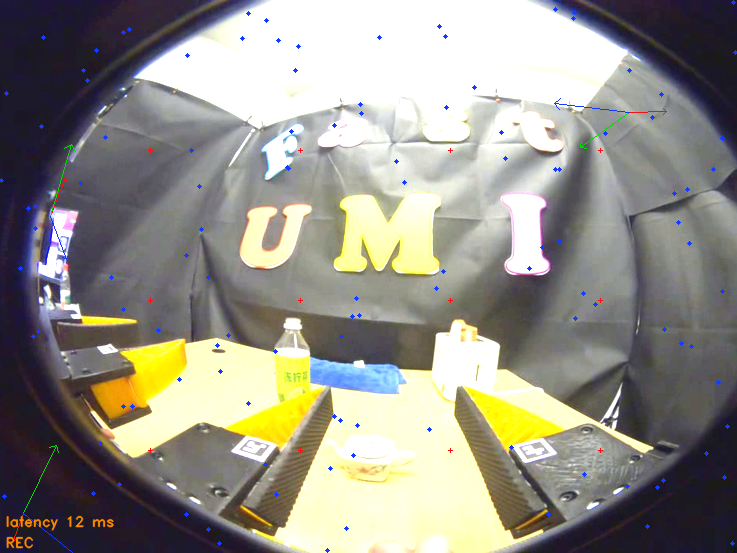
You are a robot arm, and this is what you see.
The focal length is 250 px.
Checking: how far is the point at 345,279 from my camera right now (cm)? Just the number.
89.7

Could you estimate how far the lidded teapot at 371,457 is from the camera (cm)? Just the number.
21.1

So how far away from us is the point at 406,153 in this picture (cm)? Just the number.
94.2

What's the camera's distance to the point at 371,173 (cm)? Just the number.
96.0

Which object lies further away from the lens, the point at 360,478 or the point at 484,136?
point at 484,136

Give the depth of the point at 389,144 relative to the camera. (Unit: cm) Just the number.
98.4

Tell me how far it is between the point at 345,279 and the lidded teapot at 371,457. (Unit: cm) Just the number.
72.3

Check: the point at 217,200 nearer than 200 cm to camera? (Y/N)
Y

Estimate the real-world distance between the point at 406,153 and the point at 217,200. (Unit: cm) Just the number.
105.6

